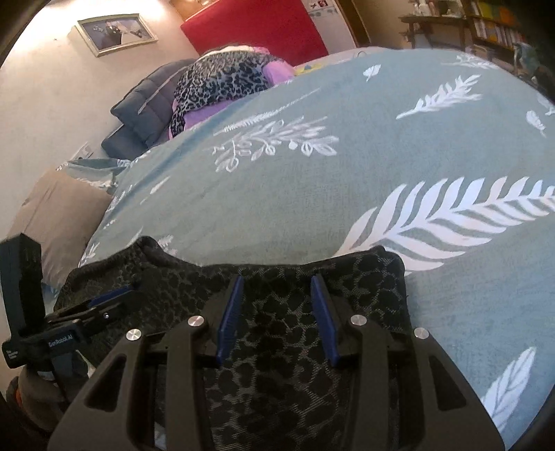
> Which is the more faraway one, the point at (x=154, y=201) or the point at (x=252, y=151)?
point at (x=154, y=201)
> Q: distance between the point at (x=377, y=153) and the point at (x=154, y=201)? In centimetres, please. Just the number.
45.8
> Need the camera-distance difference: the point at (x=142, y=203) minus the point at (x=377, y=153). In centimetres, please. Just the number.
24.1
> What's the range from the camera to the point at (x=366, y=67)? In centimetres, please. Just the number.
40.6
